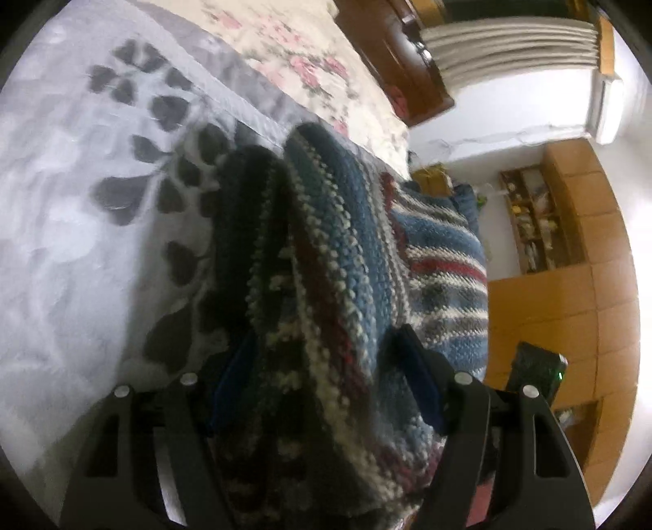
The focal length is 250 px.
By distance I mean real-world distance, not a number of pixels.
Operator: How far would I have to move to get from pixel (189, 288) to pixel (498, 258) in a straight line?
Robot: 2.70m
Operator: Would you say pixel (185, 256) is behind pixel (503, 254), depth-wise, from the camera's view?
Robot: no
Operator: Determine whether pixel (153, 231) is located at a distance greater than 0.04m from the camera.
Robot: yes
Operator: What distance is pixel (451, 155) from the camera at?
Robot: 1.97m
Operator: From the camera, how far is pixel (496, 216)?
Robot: 2.18m
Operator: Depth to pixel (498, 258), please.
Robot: 2.11m
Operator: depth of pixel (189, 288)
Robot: 0.10m
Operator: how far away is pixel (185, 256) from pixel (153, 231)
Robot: 0.02m
